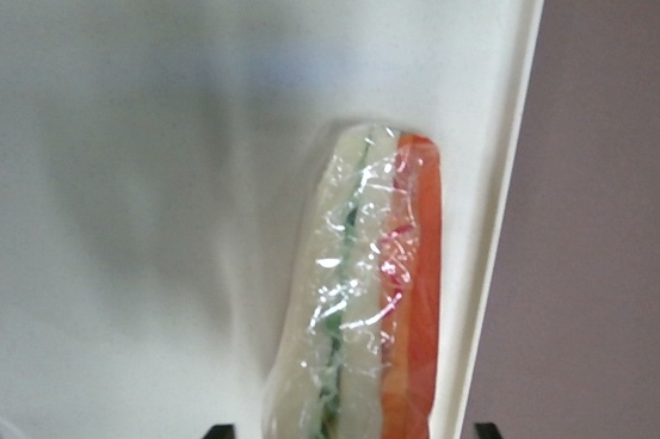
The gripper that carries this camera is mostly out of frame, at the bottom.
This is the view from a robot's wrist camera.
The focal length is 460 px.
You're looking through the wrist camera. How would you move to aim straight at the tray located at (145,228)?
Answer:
9.1 cm to the left, 6.8 cm up.
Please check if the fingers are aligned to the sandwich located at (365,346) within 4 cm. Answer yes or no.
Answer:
Yes.
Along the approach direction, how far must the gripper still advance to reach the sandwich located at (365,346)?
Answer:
1.2 cm.
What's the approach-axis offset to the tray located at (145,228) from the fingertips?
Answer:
4.4 cm.
